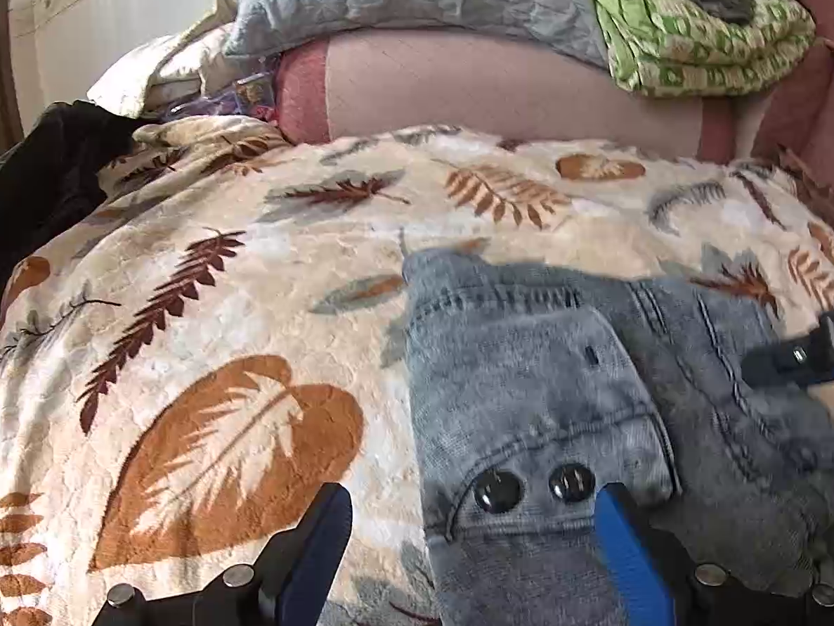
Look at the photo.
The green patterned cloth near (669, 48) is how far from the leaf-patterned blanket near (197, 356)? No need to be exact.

approx 64 centimeters

